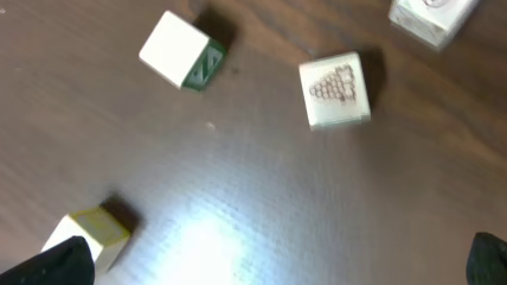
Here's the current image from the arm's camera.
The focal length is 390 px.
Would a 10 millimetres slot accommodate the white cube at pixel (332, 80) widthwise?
Nope.

